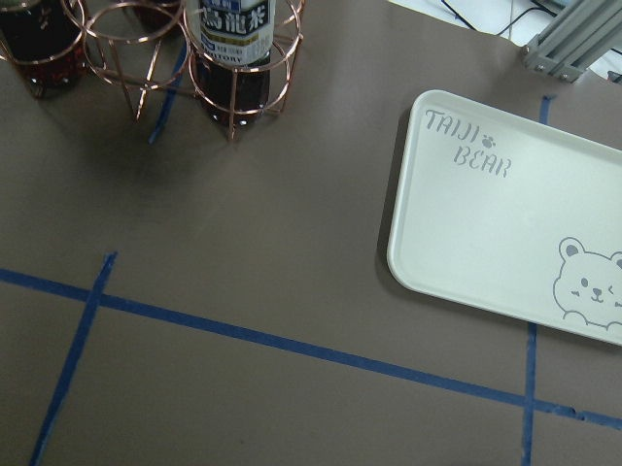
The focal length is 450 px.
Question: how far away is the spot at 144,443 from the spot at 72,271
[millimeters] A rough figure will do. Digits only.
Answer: 151

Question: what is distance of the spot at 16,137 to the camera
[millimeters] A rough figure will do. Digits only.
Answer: 395

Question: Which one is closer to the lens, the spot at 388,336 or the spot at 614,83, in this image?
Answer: spot at 388,336

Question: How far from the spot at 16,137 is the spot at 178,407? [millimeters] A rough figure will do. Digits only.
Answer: 273

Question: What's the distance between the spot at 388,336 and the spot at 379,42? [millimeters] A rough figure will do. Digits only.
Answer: 321

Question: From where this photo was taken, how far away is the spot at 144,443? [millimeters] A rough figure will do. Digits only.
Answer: 351

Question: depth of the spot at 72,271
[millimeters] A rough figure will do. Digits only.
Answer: 375

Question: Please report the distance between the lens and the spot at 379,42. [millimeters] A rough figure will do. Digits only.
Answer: 503

